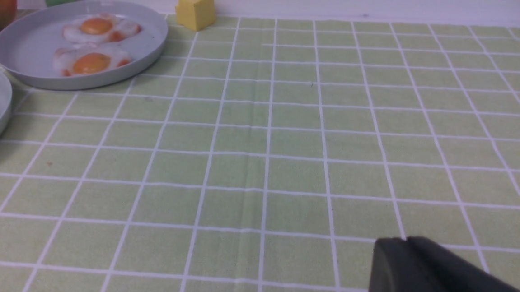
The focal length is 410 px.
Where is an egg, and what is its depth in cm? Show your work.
Position in the image: (101, 28)
Edges: (63, 34), (137, 23)
Apparent size = √((137 − 63)² + (34 − 23)²) = 75 px
Physical size ≈ 8.8 cm
Depth = focal length × physical size / apparent size = 410 × 8.8 / 75 = 48.1 cm
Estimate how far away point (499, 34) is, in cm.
50.3
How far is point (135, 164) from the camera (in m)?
0.337
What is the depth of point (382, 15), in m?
0.534
